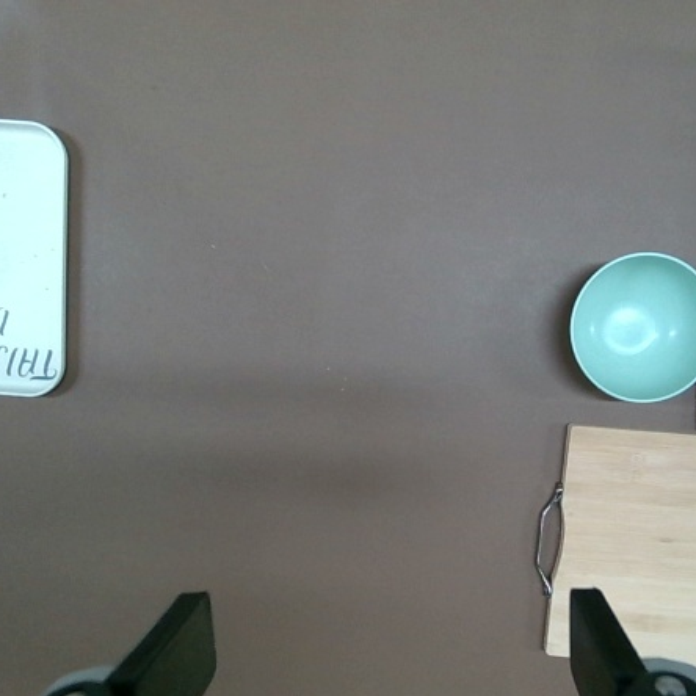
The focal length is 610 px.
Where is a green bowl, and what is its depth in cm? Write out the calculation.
Location: (643, 328)
Edges: (645, 253), (645, 402)
Span in pixels = 402 - 253 = 149 px
True span ~ 13.4 cm
Distance = focal length * true span / span in pixels = 610 * 13.4 / 149 = 54.9 cm
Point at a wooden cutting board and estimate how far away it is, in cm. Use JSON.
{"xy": [692, 557], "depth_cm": 59.3}
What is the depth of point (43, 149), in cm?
57.7
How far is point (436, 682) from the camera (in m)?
0.622
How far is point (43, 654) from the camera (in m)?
0.627
